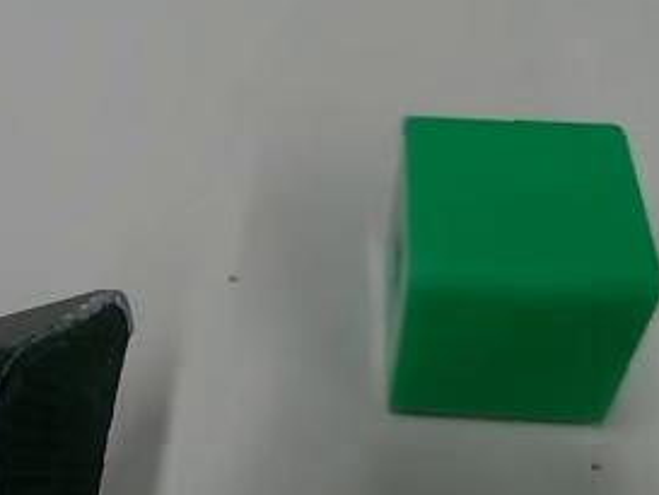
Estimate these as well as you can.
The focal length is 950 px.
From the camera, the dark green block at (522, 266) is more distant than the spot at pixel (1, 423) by 2.7 centimetres.
